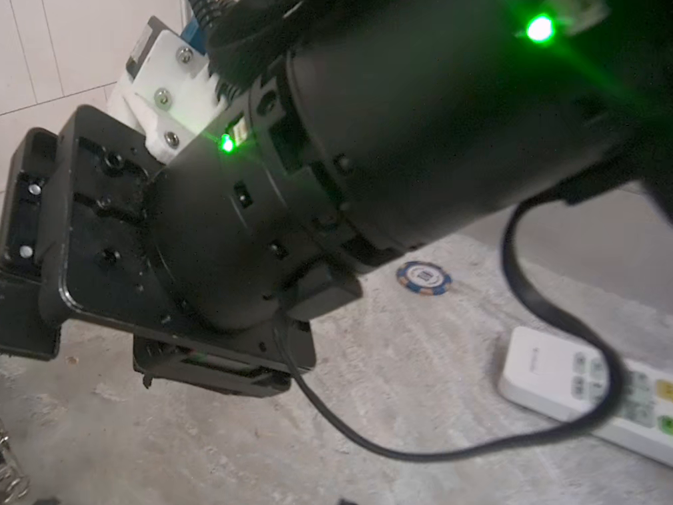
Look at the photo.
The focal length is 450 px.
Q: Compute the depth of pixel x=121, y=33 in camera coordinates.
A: 21.6 inches
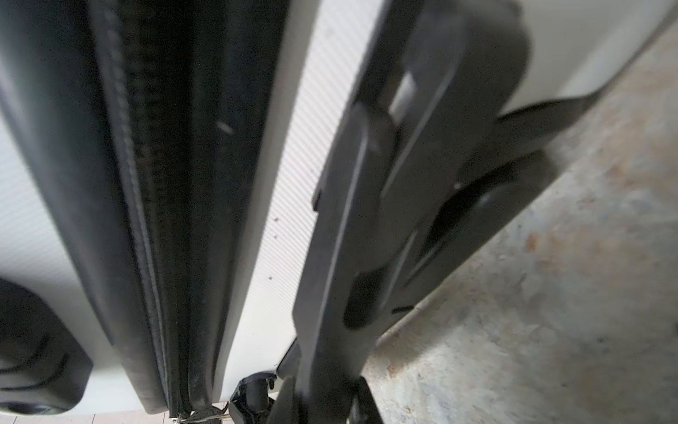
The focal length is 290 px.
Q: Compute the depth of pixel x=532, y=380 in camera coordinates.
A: 3.5 inches
